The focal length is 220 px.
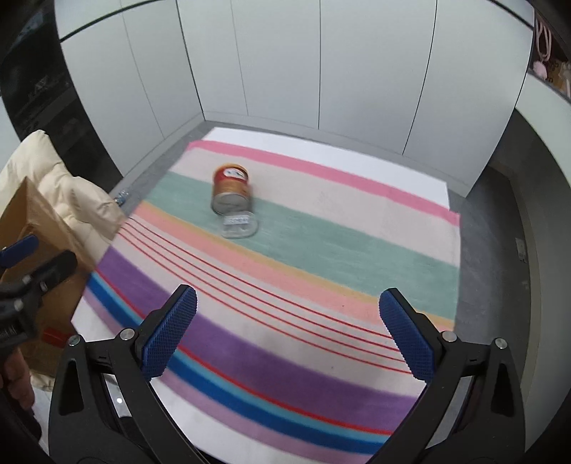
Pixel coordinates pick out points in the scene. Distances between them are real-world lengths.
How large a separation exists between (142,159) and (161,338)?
4.664 ft

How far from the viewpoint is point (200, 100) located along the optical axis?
4.299 feet

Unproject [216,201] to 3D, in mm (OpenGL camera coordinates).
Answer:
(-98, 33, -293)

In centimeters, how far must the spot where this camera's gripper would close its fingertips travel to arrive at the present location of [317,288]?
14.1

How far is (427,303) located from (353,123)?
98.0cm

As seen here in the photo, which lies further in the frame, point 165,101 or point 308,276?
point 165,101

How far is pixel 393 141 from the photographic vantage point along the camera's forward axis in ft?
3.099

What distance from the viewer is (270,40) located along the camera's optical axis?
30.92 inches

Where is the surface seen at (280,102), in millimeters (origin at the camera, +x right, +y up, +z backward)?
(-35, 676, -1078)

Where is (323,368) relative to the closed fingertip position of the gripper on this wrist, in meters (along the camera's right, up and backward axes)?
(0.039, -0.122, -0.075)

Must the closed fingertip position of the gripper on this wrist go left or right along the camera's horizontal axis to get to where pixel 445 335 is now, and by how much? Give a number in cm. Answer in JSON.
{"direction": "right", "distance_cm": 6.0}

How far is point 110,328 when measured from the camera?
22.3cm

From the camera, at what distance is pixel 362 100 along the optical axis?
859mm

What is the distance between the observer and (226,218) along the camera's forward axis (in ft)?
1.011

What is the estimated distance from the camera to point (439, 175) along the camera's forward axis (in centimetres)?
92.7

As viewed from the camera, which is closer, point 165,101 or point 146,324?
point 146,324

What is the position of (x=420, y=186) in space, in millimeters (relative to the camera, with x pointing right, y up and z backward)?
(247, 72, -349)

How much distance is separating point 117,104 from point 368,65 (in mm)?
1264

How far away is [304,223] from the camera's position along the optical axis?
1.033 feet

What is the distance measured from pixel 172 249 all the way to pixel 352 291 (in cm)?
26.0

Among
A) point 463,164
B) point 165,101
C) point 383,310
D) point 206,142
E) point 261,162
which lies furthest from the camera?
point 165,101

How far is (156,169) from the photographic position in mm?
1152

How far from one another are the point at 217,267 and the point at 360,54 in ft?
3.150

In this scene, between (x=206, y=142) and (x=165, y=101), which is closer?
(x=206, y=142)

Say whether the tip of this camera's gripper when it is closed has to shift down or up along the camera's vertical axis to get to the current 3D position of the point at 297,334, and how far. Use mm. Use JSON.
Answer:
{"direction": "down", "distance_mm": 88}

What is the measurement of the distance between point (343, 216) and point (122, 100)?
127.7cm

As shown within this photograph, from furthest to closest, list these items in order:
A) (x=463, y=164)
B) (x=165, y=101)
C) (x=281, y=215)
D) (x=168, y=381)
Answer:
1. (x=165, y=101)
2. (x=463, y=164)
3. (x=281, y=215)
4. (x=168, y=381)
